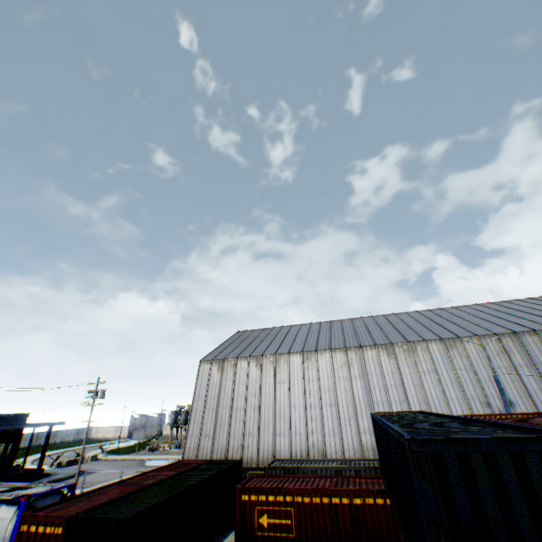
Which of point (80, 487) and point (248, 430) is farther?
point (80, 487)

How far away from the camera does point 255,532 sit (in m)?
12.9

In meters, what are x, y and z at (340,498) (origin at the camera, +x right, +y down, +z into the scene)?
(3.20, 10.53, 12.55)

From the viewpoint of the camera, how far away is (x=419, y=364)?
2419cm

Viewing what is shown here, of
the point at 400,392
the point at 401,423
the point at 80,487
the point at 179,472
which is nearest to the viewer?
the point at 401,423

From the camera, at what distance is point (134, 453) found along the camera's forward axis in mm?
48188

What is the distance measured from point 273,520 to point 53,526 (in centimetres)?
925

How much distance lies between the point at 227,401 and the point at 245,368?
3.52 meters

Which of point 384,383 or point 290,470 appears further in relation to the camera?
point 384,383

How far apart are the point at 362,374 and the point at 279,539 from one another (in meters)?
15.1

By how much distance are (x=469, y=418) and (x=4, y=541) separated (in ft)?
69.4

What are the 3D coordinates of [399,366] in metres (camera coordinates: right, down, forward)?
(11.63, 8.64, 24.56)

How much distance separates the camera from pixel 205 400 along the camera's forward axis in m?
27.4

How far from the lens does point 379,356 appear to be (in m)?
25.5

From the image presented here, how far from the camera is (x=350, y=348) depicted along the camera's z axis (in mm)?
26750

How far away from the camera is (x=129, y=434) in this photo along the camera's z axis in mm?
75125

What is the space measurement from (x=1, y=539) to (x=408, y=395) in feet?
87.6

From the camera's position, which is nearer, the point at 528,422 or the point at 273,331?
the point at 528,422

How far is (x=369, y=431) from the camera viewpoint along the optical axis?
22188 mm

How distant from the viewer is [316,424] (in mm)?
23516

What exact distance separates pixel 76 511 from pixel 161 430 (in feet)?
241

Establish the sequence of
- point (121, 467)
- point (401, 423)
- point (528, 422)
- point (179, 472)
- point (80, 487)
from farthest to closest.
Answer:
point (121, 467), point (80, 487), point (179, 472), point (401, 423), point (528, 422)

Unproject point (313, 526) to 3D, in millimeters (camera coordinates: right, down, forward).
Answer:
(1957, 11682, 12398)
